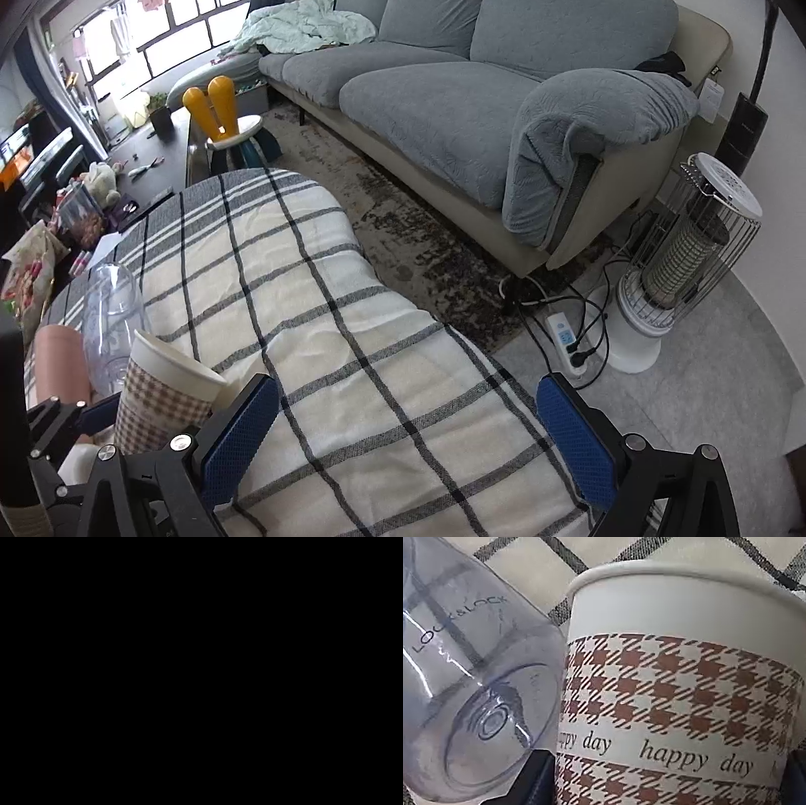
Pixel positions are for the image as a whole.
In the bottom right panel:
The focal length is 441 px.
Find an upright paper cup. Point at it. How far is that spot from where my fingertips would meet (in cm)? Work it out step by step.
Where the fingertips would meet: at (668, 762), depth ~ 13.1 cm
Upright paper cup: at (675, 769), depth ~ 8.8 cm
Ahead = object depth - fingertip depth = 8.8 - 13.1 = -4.3 cm
Right of the fingertips ~ 0.1 cm
Down from the fingertips ~ -1.0 cm
Straight-line distance = sqrt(ahead**2 + right**2 + down**2) = sqrt((-4.3)**2 + 0.1**2 + (-1.0)**2) = 4.4 cm
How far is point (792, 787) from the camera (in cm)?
10.4
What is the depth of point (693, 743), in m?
0.089
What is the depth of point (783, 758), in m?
0.104
